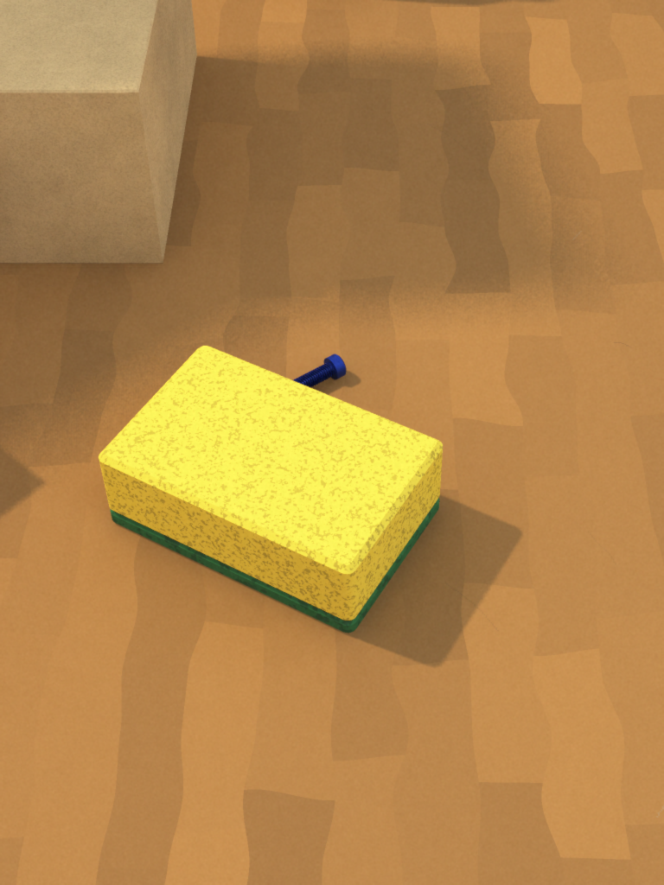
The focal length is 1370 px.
Q: Does the camera see the spot at pixel (384,423) at a greater distance than the spot at pixel (188,301)?
A: No.
Q: What's the spatial distance between the sponge near (274,485) and the spot at pixel (22,48)? Answer in a sentence.
A: Measured point to point, the sponge near (274,485) and the spot at pixel (22,48) are 216 millimetres apart.
Q: Camera distance of the sponge near (274,485)? Answer in a sentence.
A: As far as I can tell, the sponge near (274,485) is 448 millimetres from the camera.
Q: How far off is the spot at pixel (22,48) from whoever took this picture? Answer in a sentence.
A: From the viewpoint of this photo, the spot at pixel (22,48) is 536 millimetres away.
Q: For my depth test, please say which of the spot at pixel (148,827) and the spot at pixel (116,580) is the farther object. Answer in a sentence.
A: Seen from the camera, of the spot at pixel (148,827) and the spot at pixel (116,580) the further one is the spot at pixel (116,580).
Q: Who's closer to the camera, the spot at pixel (450,409) or the spot at pixel (80,866)? Answer in a sentence.
A: Comparing how far the spot at pixel (450,409) and the spot at pixel (80,866) are from the camera, the nearer is the spot at pixel (80,866).
